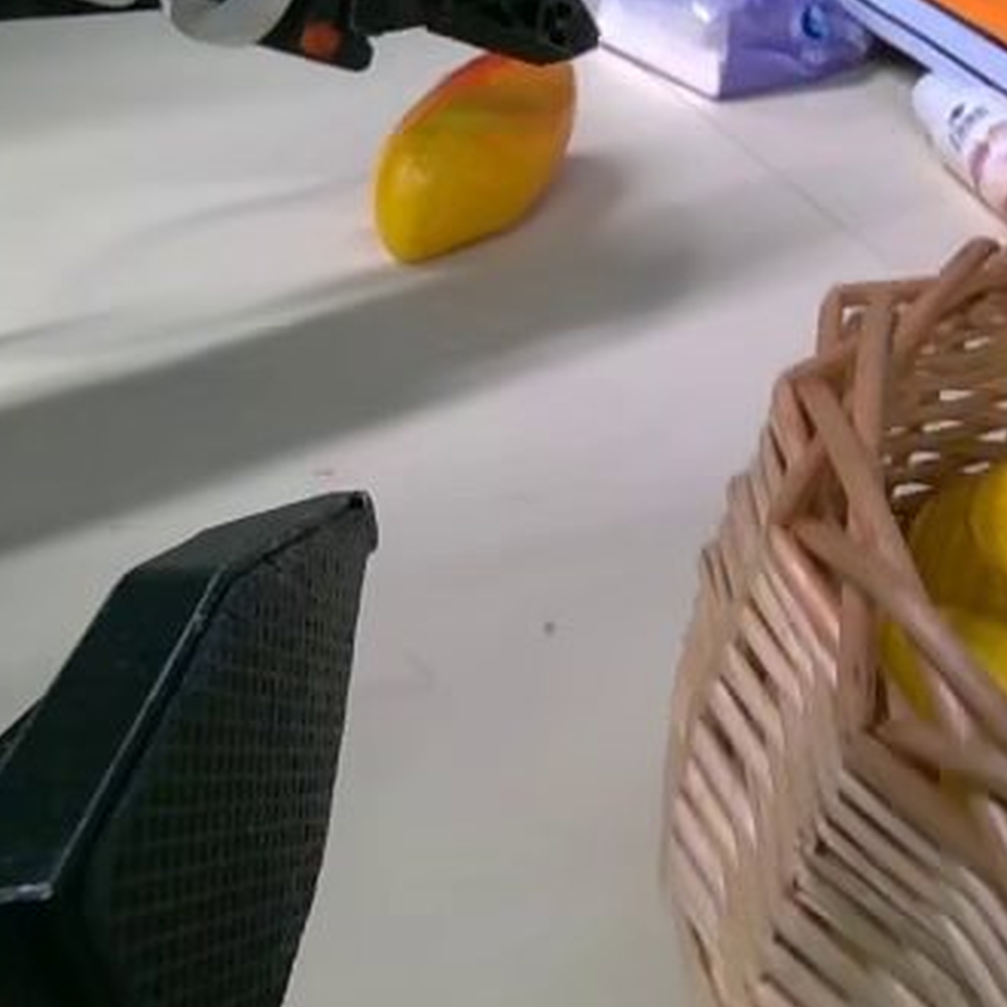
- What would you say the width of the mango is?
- about 5.6 cm
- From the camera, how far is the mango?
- about 42.2 cm
